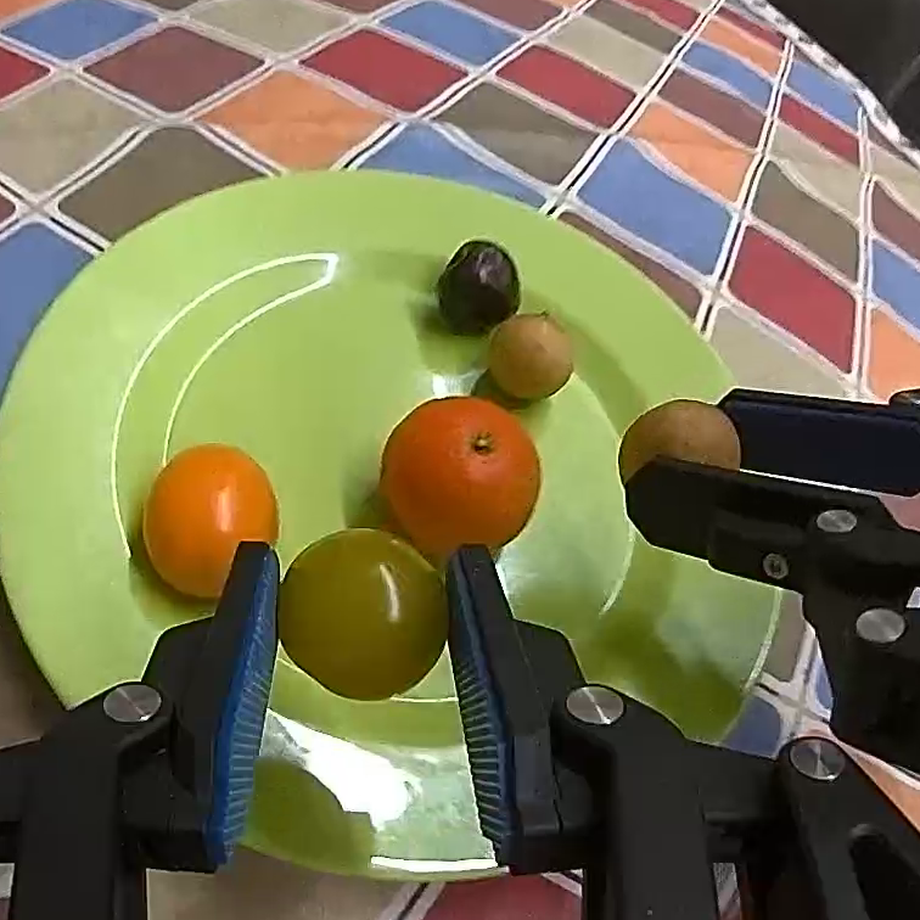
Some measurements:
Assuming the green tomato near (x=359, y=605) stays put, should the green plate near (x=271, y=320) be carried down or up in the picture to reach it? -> down
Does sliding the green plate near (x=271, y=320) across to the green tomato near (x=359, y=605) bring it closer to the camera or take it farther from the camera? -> closer
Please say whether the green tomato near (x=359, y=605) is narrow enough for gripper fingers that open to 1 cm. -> no
